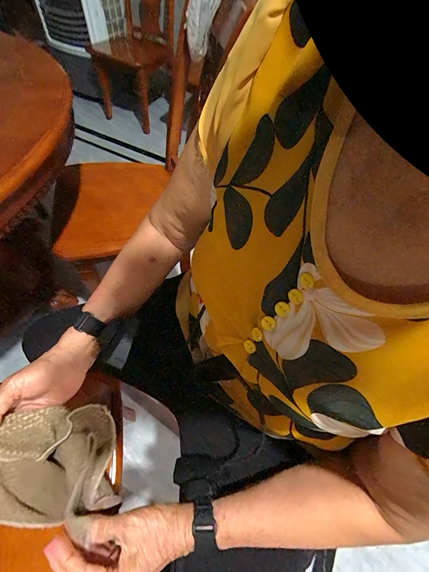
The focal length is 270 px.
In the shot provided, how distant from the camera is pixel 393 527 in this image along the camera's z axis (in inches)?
11.78

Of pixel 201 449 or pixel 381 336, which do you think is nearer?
pixel 381 336

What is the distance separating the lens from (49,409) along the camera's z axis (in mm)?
343

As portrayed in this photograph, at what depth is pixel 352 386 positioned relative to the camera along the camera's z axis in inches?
8.09

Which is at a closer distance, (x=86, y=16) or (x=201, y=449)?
(x=201, y=449)

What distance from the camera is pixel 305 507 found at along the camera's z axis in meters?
0.320

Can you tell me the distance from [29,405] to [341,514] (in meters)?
0.383

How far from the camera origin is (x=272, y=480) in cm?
35.6

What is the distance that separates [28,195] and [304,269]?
1.765 feet

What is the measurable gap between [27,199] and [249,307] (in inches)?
19.48

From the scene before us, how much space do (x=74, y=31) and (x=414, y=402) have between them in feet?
7.712

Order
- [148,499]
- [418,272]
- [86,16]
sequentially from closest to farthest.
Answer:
[418,272] → [148,499] → [86,16]

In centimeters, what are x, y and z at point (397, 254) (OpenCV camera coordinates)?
(10.9, -2.0, 16.8)

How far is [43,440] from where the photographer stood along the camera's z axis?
0.348 m

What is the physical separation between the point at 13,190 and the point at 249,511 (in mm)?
602

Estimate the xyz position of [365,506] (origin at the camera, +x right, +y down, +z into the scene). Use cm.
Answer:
(15.7, 22.9, 30.8)

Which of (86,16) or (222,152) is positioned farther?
(86,16)

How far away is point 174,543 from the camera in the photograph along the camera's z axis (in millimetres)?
318

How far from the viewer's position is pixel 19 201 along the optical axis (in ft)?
1.568

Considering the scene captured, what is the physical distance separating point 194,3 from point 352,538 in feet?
3.264

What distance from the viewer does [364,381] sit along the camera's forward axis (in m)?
0.200

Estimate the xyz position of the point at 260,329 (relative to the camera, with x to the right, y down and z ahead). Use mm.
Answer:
(41, 38, 249)

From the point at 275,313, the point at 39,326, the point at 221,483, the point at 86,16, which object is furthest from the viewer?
the point at 86,16
